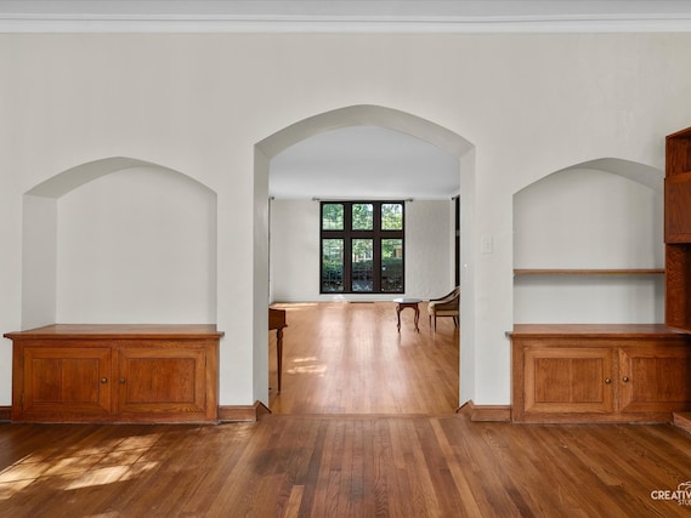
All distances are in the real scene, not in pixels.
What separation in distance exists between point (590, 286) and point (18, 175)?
4696 mm

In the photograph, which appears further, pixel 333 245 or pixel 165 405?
pixel 333 245

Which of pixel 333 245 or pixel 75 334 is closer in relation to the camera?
pixel 75 334

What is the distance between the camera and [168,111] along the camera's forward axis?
3906 mm

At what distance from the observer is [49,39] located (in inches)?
155

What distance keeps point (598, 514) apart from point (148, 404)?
9.89 ft

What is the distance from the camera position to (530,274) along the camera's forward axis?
13.8ft

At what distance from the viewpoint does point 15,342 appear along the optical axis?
12.5 ft

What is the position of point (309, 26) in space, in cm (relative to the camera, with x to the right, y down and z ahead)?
(-28, -179, 387)

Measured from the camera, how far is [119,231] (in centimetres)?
432

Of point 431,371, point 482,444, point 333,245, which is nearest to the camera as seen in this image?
point 482,444

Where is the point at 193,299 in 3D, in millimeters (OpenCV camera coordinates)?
(-1284, 339, 4294)

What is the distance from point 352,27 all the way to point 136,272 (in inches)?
105

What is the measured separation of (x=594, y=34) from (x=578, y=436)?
299cm

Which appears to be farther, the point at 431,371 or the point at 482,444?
the point at 431,371

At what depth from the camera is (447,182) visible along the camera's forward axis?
36.8 ft

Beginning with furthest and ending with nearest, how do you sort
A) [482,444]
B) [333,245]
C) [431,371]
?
[333,245]
[431,371]
[482,444]

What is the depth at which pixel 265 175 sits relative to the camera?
436 centimetres

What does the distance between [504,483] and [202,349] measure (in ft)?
7.45

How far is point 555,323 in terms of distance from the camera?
423 cm

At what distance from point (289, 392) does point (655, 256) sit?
11.9 ft

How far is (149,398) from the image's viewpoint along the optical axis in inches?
149

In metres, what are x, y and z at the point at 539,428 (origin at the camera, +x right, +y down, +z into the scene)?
(1.41, 1.24, 3.64)
